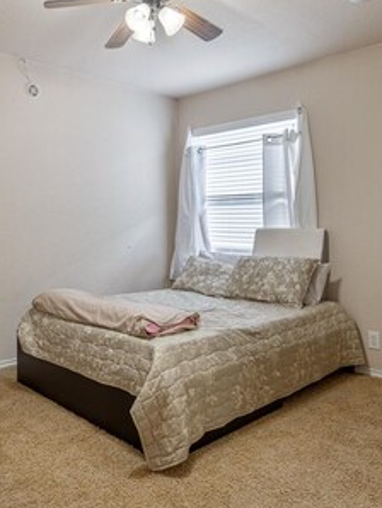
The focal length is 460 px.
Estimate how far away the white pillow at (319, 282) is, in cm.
356.1
